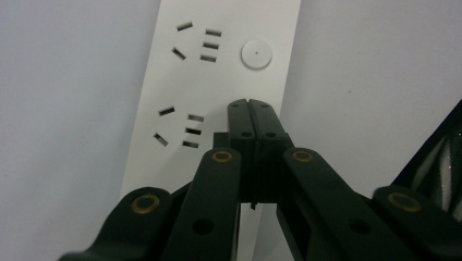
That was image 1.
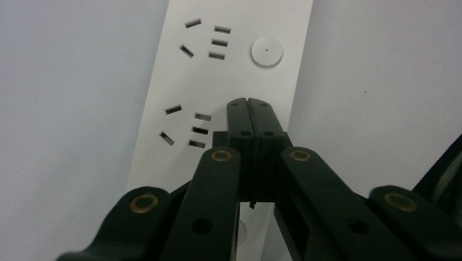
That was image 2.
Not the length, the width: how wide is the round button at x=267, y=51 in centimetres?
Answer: 1.5 cm
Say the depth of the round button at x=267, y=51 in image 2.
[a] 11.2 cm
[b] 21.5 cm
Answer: a
